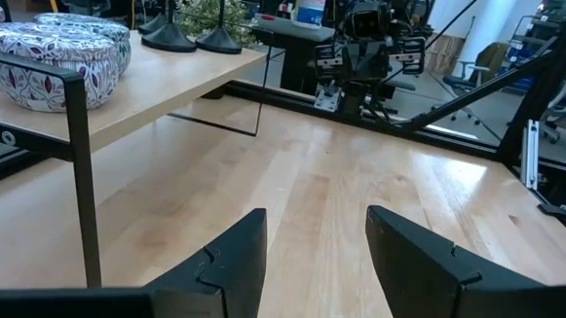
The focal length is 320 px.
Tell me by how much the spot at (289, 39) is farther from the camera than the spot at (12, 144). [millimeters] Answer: 887
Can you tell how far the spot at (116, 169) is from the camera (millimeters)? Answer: 402
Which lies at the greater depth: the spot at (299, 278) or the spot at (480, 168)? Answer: spot at (480, 168)
